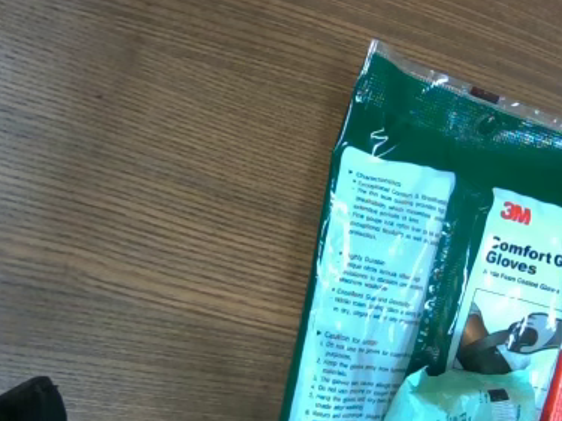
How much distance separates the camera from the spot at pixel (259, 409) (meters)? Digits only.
0.203
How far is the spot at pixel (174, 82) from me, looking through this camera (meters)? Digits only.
0.200
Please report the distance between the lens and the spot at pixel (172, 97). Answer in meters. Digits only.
0.200
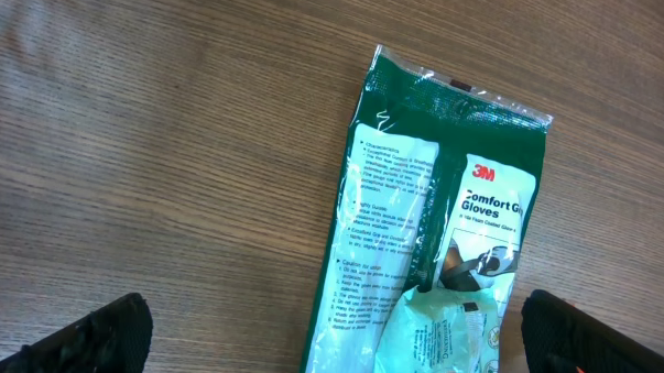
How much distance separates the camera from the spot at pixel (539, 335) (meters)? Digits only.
0.080
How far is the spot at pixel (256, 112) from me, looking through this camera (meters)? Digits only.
0.198
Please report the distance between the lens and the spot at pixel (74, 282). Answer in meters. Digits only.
0.178
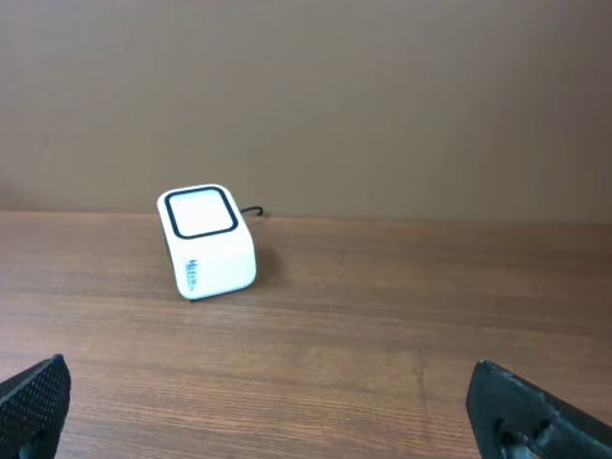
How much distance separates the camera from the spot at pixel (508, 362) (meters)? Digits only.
0.369
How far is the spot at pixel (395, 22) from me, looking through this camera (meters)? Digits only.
0.513
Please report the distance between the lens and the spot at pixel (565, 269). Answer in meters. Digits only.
0.508
